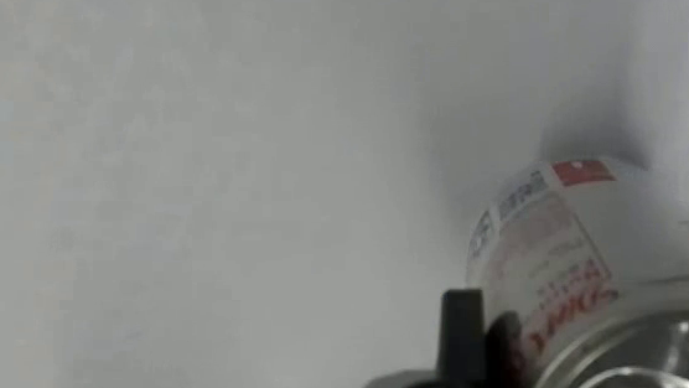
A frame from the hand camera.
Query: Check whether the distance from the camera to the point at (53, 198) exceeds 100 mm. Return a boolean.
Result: true
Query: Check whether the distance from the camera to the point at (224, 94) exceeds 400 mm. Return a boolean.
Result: false
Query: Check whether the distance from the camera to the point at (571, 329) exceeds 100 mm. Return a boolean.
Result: true
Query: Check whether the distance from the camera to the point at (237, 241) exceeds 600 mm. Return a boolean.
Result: false
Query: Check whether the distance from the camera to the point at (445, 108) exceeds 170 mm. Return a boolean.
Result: true
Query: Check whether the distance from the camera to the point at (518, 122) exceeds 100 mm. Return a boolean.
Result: true
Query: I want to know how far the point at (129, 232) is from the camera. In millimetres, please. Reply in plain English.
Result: Maybe 276 mm.
